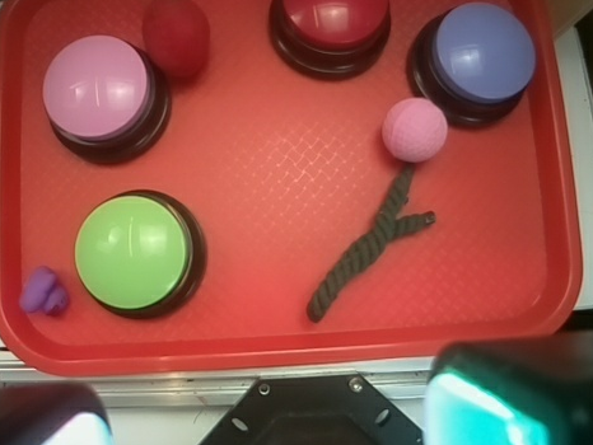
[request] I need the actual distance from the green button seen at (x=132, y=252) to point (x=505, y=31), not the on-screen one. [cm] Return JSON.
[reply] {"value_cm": 29.0}
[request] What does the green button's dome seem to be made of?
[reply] Shiny plastic
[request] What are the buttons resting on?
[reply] A red textured tray
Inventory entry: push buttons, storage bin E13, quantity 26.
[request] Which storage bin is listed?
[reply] The listed storage bin is E13.
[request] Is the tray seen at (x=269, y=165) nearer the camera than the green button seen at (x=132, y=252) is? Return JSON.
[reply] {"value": false}
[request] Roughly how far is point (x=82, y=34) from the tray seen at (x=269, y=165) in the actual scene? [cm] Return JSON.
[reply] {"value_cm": 17.2}
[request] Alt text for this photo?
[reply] Four colorful push buttons, two balls, a dark twisted toy and a small purple object sit on a red tray.
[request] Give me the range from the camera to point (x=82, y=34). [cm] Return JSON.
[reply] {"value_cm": 30.7}
